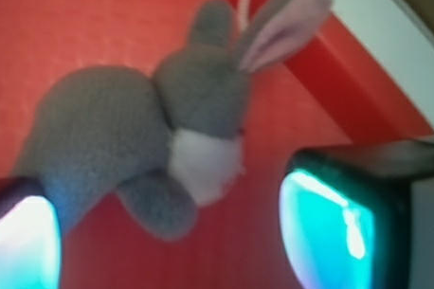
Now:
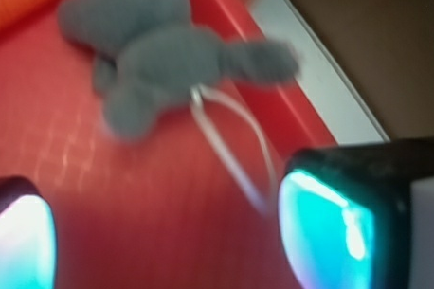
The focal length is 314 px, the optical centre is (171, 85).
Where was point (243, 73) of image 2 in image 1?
moved
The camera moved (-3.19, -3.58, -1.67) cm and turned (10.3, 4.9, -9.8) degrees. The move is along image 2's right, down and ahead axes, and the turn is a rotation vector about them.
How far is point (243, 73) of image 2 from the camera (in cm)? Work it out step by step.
Same point in image 1: it moved, so can't triangulate
Depth ≈ 9.6 cm
